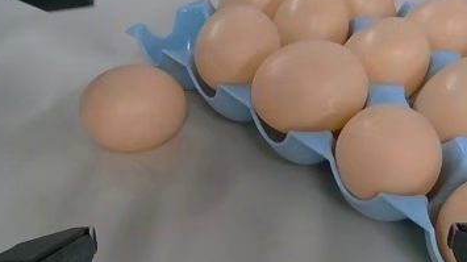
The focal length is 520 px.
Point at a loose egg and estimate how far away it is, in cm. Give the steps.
Location: (134, 107)
Edges: (79, 109), (187, 109)
Size in pixels = 187 - 79 = 108 px
Actual size: about 5.1 cm
Distance = focal length * actual size / size in pixels = 520 * 5.1 / 108 = 24.6 cm
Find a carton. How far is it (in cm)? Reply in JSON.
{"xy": [180, 29], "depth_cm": 30.8}
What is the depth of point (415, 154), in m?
0.200
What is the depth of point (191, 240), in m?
0.217
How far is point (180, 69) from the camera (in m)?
0.281
